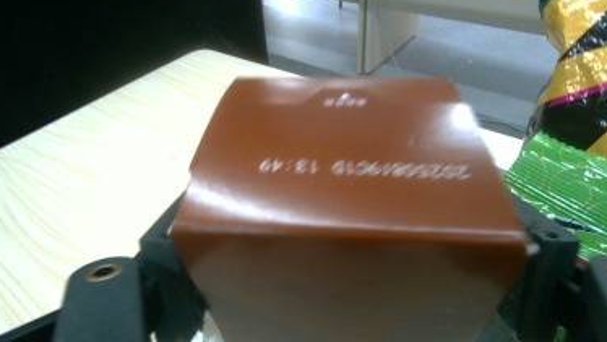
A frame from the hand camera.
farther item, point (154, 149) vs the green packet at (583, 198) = point (154, 149)
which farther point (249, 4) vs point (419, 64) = point (419, 64)
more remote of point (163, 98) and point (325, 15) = point (325, 15)
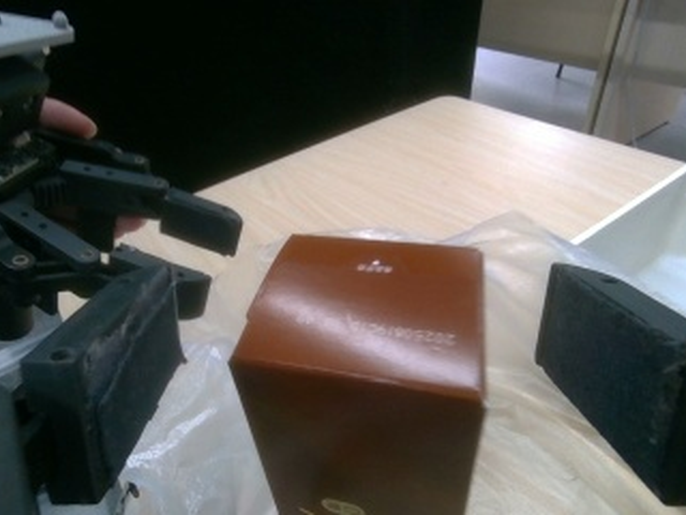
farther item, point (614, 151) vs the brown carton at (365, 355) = point (614, 151)
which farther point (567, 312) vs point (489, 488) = point (489, 488)
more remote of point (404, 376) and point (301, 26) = point (301, 26)
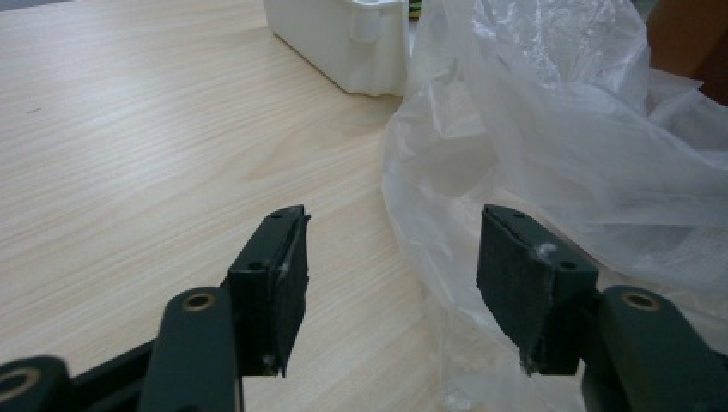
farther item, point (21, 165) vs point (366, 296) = point (21, 165)
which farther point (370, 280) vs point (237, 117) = point (237, 117)
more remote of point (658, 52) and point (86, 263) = point (86, 263)
